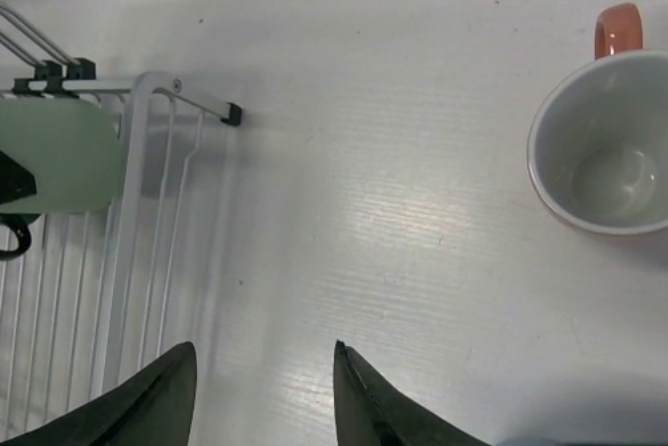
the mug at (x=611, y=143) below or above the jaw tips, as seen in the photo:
above
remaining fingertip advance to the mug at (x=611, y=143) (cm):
14.1
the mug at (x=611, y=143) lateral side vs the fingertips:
right
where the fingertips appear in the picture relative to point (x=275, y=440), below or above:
above
